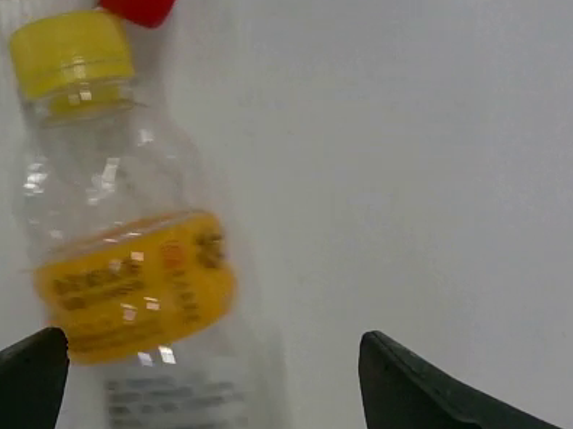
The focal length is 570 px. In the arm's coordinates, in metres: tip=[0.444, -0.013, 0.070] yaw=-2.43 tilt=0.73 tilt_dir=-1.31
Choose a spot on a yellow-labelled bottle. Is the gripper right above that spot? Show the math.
Yellow-labelled bottle: at (134, 289)
Spot straight below the gripper: (207, 340)
Gap right in the picture ≈ -0.019 m
Gap up in the picture ≈ 0.016 m
Picture right, in the arm's axes = (cos(yaw), sin(yaw)) = (cos(-2.43), sin(-2.43)) = (-0.757, -0.653)
Picture up, in the arm's axes = (-sin(yaw), cos(yaw)) = (0.653, -0.757)
Move = gap right × picture right + gap up × picture up = -0.019 × (-0.757, -0.653) + 0.016 × (0.653, -0.757) = (0.025, 0.000) m
Target = tip + move = (0.444, -0.013) + (0.025, 0.000) = (0.469, -0.013) m
Length of the move = √(0.025² + 0.000²) = 0.025 m
Lined up (within 0.02 m)? 0.025 ≥ 0.02, so no
